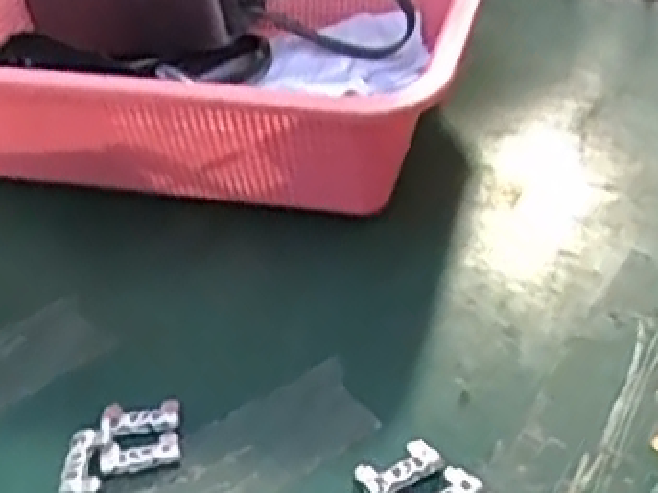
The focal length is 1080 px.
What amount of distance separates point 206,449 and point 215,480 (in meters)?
0.01

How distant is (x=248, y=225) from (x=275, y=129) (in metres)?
0.07

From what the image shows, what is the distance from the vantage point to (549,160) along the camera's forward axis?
533 mm

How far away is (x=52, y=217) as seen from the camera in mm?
538

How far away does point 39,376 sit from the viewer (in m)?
0.44

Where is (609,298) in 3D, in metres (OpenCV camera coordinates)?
(0.118, 0.022, 0.456)

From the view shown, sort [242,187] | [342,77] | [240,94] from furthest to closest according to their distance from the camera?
[342,77]
[242,187]
[240,94]

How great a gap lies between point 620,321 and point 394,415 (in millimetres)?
105

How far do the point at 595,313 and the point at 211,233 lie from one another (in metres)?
0.18

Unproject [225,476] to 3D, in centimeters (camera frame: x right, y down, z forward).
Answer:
(-3.8, 8.5, 39.5)

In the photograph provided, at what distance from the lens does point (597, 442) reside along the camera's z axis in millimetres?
403

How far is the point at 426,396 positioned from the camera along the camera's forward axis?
0.42 metres

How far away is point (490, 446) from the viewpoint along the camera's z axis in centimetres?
39.9

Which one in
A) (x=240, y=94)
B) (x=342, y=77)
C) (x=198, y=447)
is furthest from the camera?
(x=342, y=77)

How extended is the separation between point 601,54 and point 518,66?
50 millimetres

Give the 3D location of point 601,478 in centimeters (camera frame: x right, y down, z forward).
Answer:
(9.8, 8.3, 38.5)

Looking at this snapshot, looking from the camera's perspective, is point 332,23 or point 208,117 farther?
point 332,23

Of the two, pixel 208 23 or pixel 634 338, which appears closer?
pixel 634 338

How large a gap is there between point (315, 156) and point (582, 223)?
4.99 inches

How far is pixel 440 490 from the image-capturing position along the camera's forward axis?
38.1cm

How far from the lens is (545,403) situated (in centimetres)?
41.3

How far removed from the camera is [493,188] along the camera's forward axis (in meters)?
0.53

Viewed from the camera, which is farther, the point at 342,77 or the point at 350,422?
the point at 342,77
